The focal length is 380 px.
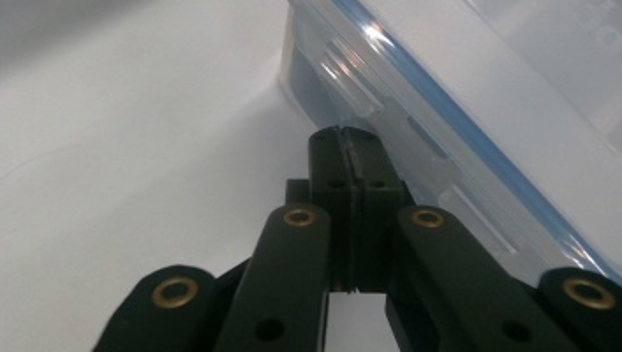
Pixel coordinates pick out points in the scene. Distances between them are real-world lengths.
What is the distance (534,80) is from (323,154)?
12.6cm

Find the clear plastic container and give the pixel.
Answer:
[504,90]

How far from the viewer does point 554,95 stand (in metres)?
0.171

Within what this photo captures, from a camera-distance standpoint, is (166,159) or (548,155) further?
(548,155)

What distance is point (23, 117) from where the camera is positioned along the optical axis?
128 mm

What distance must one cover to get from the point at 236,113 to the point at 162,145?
28mm

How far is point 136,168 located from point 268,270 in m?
0.085

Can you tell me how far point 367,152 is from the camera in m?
0.104

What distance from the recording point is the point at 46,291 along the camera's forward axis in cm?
11.4

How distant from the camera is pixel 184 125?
5.38 inches

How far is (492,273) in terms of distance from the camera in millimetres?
63

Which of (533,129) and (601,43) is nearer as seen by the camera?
(533,129)

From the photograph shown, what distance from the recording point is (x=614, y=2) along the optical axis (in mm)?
194

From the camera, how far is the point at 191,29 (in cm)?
14.8

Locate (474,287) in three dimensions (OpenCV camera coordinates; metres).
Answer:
(0.026, 0.018, 0.060)

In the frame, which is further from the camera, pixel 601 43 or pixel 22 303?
pixel 601 43

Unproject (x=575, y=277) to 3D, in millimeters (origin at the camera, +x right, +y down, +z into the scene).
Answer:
(45, 17, 64)

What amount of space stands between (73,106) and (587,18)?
23.5 cm
